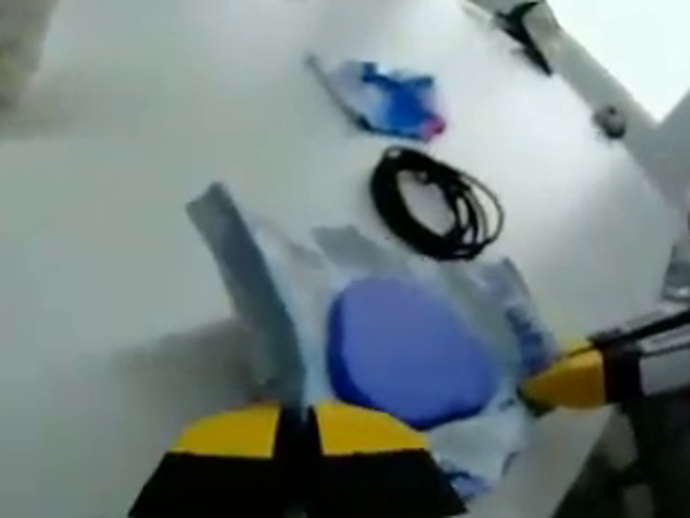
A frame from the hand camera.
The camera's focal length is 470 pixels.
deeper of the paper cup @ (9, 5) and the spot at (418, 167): the spot at (418, 167)
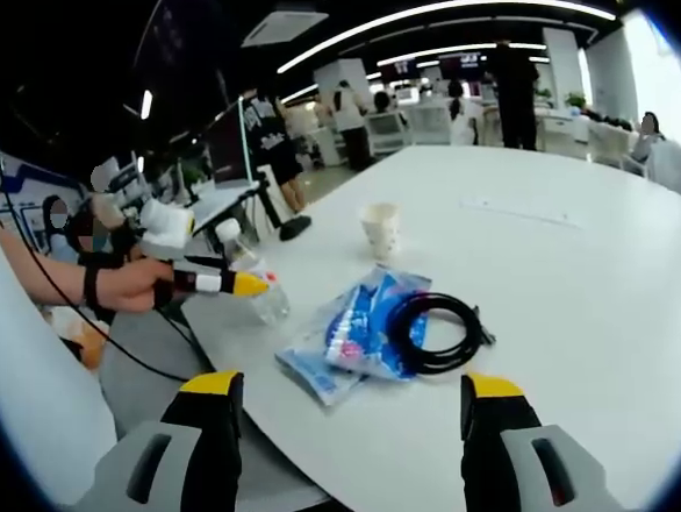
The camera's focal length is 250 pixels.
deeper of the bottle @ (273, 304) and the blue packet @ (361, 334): the bottle
